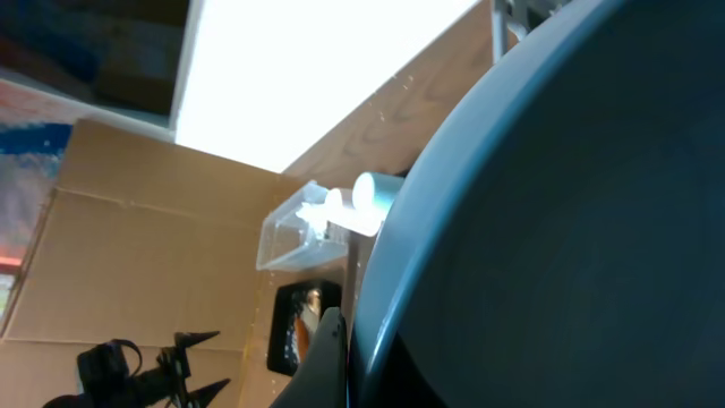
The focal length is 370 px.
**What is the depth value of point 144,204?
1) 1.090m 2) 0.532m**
1)

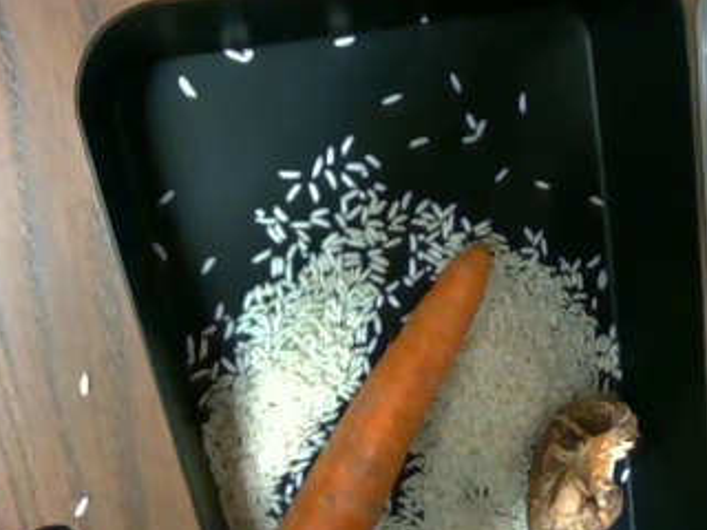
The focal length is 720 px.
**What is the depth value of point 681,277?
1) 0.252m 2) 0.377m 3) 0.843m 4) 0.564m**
1)

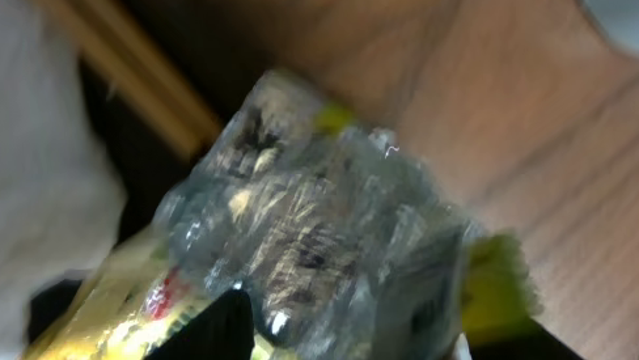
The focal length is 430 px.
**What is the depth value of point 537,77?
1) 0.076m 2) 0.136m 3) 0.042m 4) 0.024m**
2)

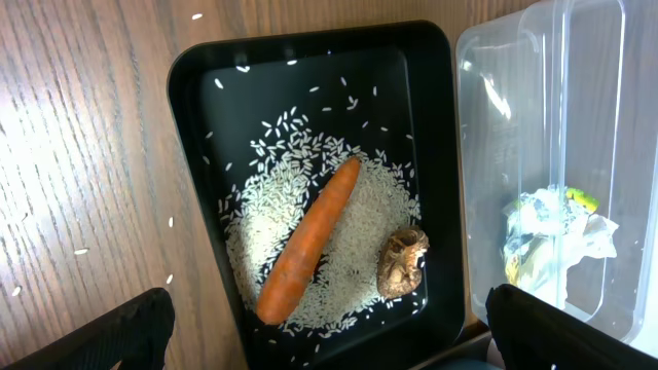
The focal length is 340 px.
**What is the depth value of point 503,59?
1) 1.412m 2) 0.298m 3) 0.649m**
2)

